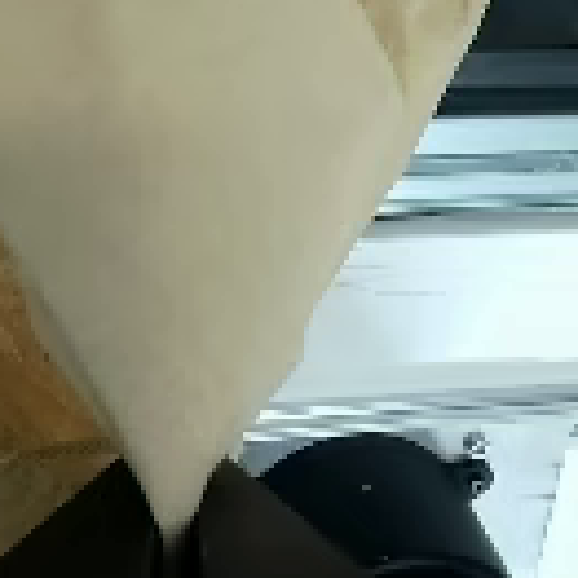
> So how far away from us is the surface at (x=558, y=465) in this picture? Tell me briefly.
About 45.8 centimetres from the camera.
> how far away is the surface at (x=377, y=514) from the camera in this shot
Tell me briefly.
Depth: 39.0 centimetres.
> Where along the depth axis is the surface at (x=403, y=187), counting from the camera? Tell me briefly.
Approximately 38.8 centimetres.
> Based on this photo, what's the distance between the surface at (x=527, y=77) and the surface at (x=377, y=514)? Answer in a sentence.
I'd say 17.0 centimetres.
